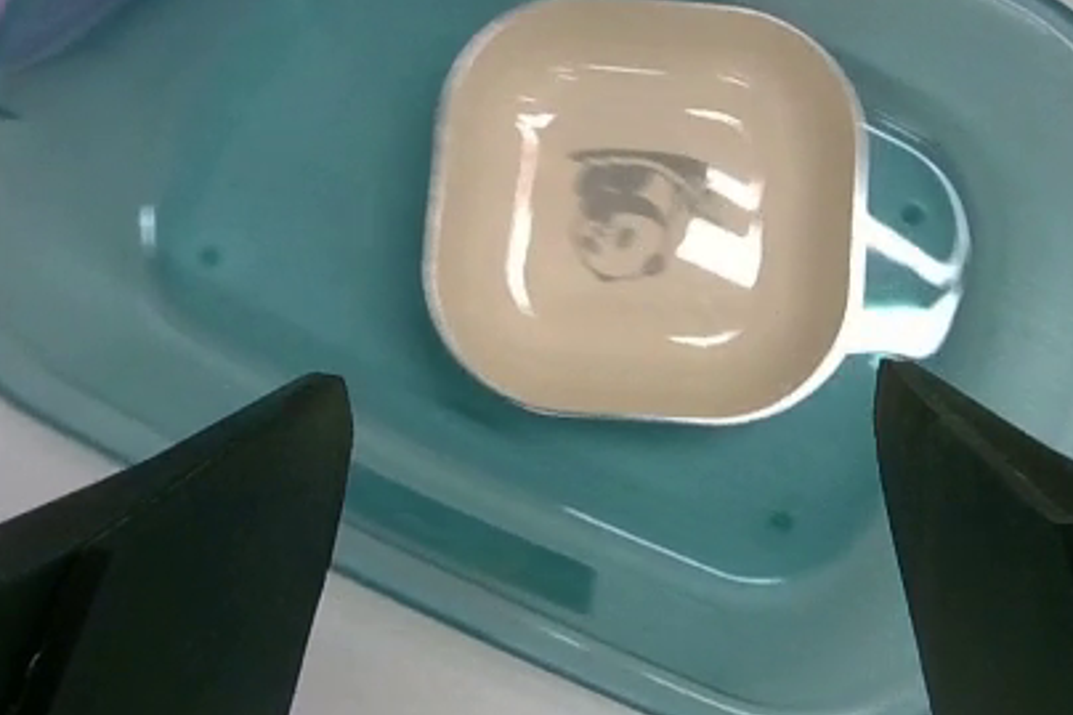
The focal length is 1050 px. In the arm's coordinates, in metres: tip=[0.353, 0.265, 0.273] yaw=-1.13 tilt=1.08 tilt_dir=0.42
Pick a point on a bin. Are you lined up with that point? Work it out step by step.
Bin: at (1042, 62)
Spot straight below the gripper: (612, 441)
Offset right in the image ≈ 0.139 m
Offset up in the image ≈ 0.116 m
Image right, in the arm's axes = (cos(yaw), sin(yaw)) = (cos(-1.13), sin(-1.13)) = (0.427, -0.904)
Image up, in the arm's axes = (-sin(yaw), cos(yaw)) = (0.904, 0.427)
Move = offset right * image right + offset up * image up = 0.139 * (0.427, -0.904) + 0.116 * (0.904, 0.427) = (0.164, -0.076) m
Target = tip + move = (0.353, 0.265) + (0.164, -0.076) = (0.517, 0.189) m
Length of the move = sqrt(0.164^2 + (-0.076)^2) = 0.181 m
Lined up (within 0.02 m)? 0.181 >= 0.02, so no
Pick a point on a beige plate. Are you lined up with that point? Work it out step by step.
Beige plate: at (644, 208)
Spot straight below the gripper: (612, 441)
Offset right in the image ≈ 0.011 m
Offset up in the image ≈ 0.080 m
Image right, in the arm's axes = (cos(yaw), sin(yaw)) = (cos(-1.13), sin(-1.13)) = (0.427, -0.904)
Image up, in the arm's axes = (-sin(yaw), cos(yaw)) = (0.904, 0.427)
Move = offset right * image right + offset up * image up = 0.011 * (0.427, -0.904) + 0.080 * (0.904, 0.427) = (0.077, 0.024) m
Target = tip + move = (0.353, 0.265) + (0.077, 0.024) = (0.430, 0.289) m
Length of the move = sqrt(0.077^2 + 0.024^2) = 0.081 m
Lined up (within 0.02 m)? 0.081 >= 0.02, so no
